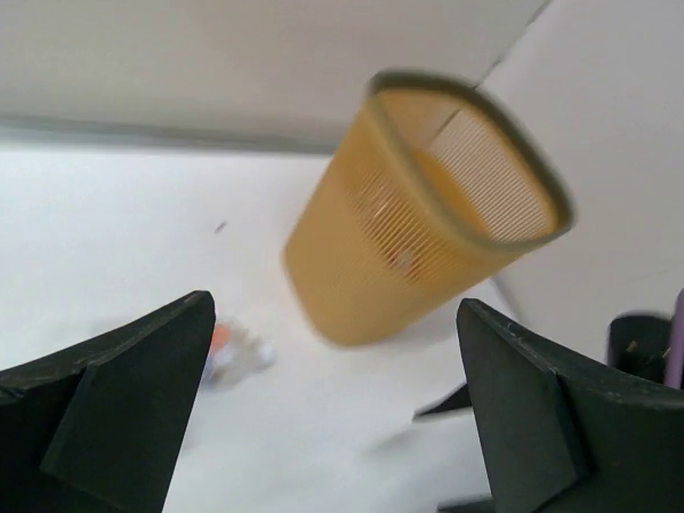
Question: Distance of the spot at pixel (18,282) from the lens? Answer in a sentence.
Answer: The spot at pixel (18,282) is at a depth of 48.5 centimeters.

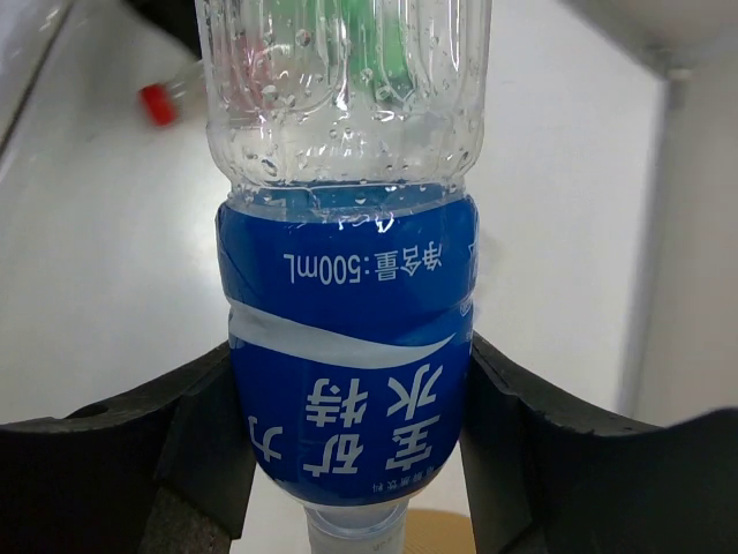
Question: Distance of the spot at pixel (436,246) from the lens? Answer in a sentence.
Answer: The spot at pixel (436,246) is at a depth of 8.8 centimeters.

